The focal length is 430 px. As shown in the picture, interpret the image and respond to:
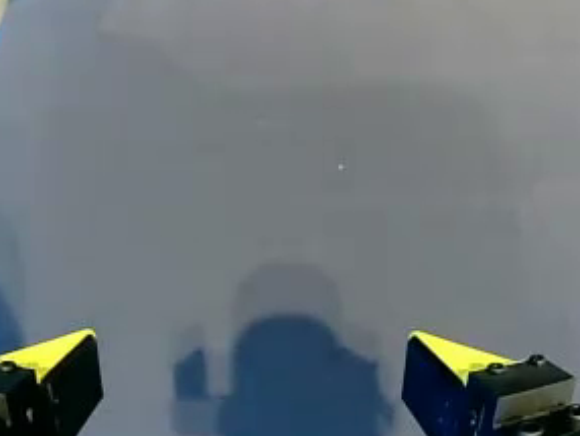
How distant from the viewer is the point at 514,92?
0.959ft

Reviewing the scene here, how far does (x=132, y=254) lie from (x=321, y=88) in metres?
0.18

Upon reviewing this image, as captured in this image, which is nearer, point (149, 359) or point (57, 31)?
point (149, 359)

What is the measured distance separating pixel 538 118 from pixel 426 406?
276mm

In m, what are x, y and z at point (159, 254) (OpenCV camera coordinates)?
(-0.086, 0.025, 0.274)

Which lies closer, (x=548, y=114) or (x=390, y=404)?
(x=390, y=404)

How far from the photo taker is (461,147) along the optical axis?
0.933ft

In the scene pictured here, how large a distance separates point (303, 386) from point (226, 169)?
0.15m

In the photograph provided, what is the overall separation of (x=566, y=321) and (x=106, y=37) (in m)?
0.42

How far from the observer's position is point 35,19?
31.6cm

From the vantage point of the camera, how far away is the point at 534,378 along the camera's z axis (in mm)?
73

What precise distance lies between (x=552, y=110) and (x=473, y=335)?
0.19m

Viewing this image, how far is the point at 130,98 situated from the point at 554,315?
35.2 cm

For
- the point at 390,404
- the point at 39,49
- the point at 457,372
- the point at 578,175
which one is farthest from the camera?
the point at 39,49

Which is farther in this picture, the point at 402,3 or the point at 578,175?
the point at 402,3

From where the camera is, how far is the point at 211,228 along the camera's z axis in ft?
0.91

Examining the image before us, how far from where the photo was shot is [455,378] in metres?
0.09

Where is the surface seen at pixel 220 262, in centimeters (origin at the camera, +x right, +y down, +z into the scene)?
(-4.5, 2.9, 27.2)

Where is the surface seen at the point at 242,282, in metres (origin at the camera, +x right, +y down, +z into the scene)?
(-0.030, 0.042, 0.270)

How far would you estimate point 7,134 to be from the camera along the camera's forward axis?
0.963 ft

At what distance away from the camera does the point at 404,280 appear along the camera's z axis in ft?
0.88

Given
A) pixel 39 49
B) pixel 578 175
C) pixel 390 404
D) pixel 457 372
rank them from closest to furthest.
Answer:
pixel 457 372 → pixel 390 404 → pixel 578 175 → pixel 39 49

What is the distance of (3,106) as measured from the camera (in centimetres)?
29.9
